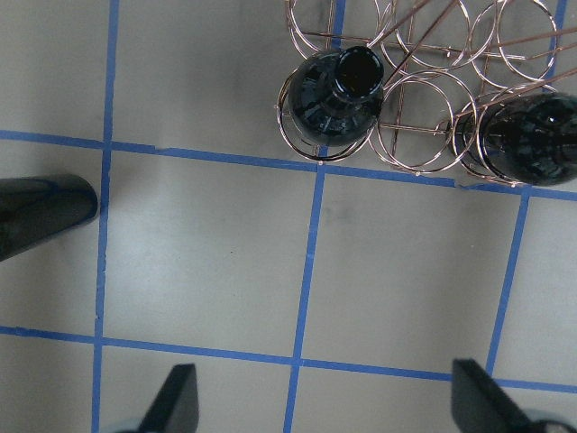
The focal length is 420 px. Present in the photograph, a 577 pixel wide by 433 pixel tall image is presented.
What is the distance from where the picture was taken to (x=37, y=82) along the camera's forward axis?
0.46 m

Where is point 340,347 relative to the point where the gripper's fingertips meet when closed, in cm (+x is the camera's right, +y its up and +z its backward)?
(4.6, -10.4, -35.1)

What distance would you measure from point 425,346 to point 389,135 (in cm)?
26.0

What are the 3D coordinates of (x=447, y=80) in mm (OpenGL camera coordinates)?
(170, 147, -459)

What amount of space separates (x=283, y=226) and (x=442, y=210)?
7.28 inches

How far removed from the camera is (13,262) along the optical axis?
1.630 feet

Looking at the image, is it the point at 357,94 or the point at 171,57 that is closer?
the point at 357,94

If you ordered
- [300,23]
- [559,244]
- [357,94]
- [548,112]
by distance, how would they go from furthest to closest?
[559,244]
[300,23]
[548,112]
[357,94]

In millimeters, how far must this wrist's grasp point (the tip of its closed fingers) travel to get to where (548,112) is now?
263

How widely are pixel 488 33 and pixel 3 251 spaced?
51.1 cm

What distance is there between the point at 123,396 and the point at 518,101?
54.2 centimetres

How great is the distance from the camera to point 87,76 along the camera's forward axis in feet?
1.51

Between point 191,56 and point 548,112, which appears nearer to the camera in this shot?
point 548,112

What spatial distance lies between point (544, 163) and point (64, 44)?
0.48 meters

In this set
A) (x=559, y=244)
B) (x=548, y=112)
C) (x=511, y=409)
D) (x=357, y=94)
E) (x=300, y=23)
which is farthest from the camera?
(x=559, y=244)

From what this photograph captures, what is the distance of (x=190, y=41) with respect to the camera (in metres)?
0.45

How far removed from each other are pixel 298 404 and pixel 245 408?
0.221 feet

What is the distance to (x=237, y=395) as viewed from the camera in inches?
20.56

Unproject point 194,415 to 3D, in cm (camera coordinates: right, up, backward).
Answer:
(-3.4, -6.9, -14.1)

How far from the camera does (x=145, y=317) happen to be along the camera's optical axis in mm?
506

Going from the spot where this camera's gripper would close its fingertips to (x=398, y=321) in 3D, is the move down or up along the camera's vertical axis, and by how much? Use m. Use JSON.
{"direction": "down", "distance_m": 0.071}

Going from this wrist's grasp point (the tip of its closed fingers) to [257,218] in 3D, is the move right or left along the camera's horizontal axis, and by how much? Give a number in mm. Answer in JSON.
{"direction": "left", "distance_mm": 53}

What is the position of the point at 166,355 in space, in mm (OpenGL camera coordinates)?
(-157, -176, -514)

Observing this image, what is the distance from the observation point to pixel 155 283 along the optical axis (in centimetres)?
49.9

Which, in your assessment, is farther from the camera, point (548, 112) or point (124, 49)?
point (124, 49)

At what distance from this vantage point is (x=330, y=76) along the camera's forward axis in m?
0.22

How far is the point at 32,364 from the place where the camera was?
517mm
